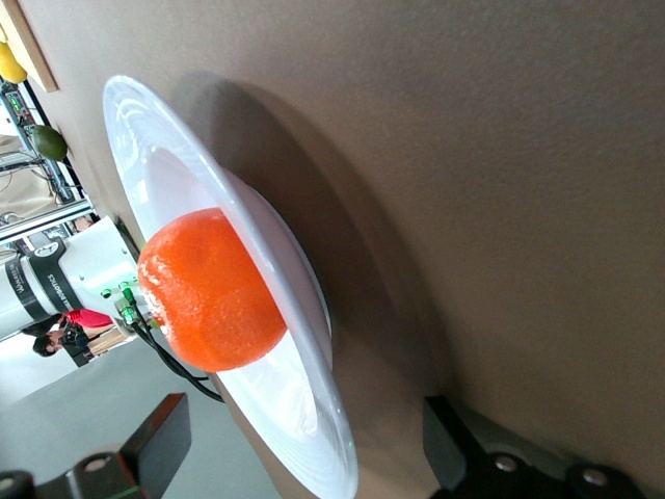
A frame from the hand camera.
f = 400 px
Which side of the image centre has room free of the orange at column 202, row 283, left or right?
Right
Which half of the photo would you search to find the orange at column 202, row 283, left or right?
Left
